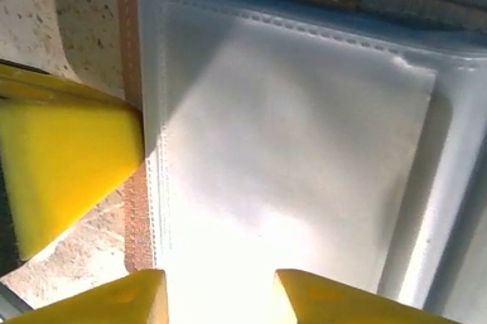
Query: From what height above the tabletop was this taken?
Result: About 8.1 cm
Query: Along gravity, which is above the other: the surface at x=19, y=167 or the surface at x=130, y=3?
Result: The surface at x=19, y=167
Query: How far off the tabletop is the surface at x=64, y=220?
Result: About 3.5 cm
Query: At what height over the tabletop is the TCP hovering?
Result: About 3.0 cm
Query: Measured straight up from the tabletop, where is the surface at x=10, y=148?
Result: About 4.0 cm
